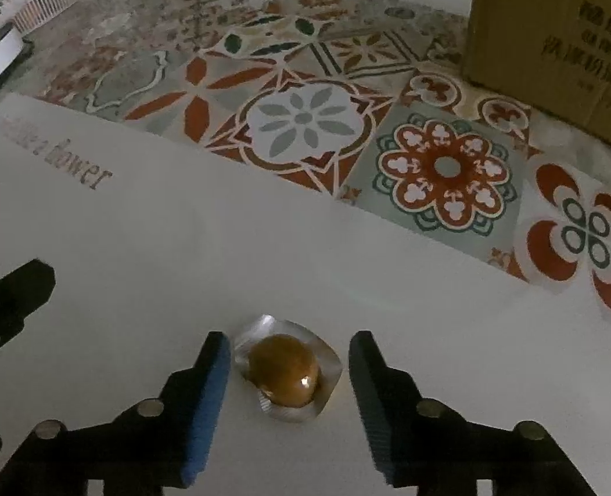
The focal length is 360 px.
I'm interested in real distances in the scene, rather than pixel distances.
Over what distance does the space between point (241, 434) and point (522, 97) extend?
26.4cm

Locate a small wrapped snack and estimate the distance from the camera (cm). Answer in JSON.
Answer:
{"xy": [288, 369], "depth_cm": 12.0}

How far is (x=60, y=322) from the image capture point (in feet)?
0.495

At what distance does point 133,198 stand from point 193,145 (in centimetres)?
4.9

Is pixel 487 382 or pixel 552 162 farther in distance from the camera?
pixel 552 162

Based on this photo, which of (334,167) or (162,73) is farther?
(162,73)

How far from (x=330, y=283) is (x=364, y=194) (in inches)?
2.00

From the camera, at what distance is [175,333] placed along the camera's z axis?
145 mm

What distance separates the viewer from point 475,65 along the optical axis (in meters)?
0.204

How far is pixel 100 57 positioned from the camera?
1.009ft

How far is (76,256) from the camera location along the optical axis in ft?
0.561

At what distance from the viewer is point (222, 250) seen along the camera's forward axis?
16.5 cm

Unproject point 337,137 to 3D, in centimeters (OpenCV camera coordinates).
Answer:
(1.9, -6.3, 19.8)

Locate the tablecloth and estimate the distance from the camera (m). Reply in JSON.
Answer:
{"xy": [400, 285], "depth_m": 0.150}

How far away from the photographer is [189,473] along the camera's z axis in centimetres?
6.2

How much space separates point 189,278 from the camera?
15.9 centimetres

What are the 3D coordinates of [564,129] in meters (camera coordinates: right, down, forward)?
(0.185, -0.083, 0.195)

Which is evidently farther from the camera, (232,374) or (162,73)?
(162,73)

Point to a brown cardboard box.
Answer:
[597, 59]

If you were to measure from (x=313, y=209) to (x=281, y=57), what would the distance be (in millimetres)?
155
